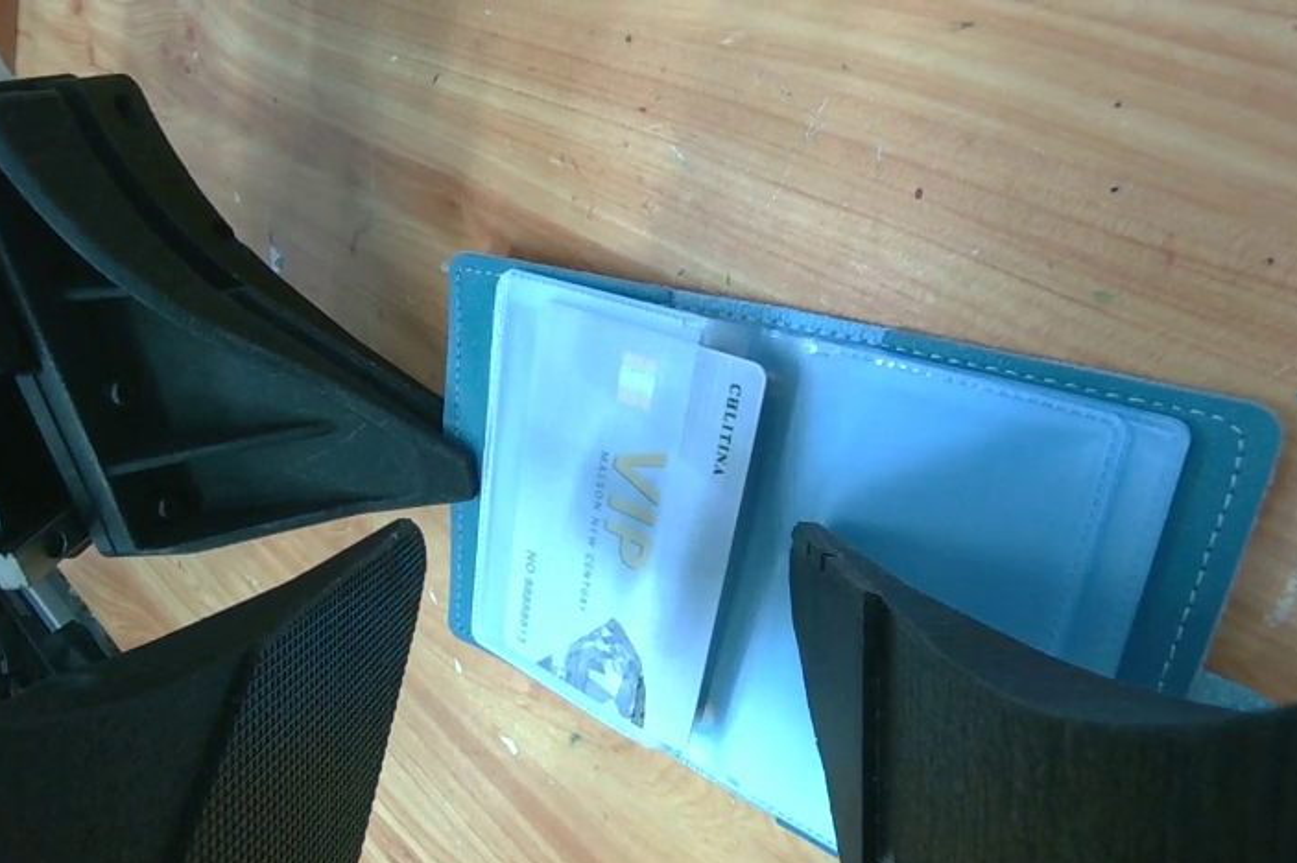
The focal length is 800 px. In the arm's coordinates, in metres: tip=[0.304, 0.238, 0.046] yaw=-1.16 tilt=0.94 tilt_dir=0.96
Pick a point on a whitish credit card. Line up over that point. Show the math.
Whitish credit card: at (620, 519)
Going straight down, the gripper lands at: (651, 528)
Error right in the image ≈ -0.009 m
Error up in the image ≈ 0.000 m
Image right, in the arm's axes = (cos(yaw), sin(yaw)) = (cos(-1.16), sin(-1.16)) = (0.399, -0.917)
Image up, in the arm's axes = (-sin(yaw), cos(yaw)) = (0.917, 0.399)
Move = error right × image right + error up × image up = -0.009 × (0.399, -0.917) + 0.000 × (0.917, 0.399) = (-0.004, 0.008) m
Goal = tip + move = (0.304, 0.238) + (-0.004, 0.008) = (0.300, 0.246) m
Distance to move = √((-0.004)² + 0.008²) = 0.009 m
Lined up before the move (within 0.02 m)? 0.009 < 0.02, so yes
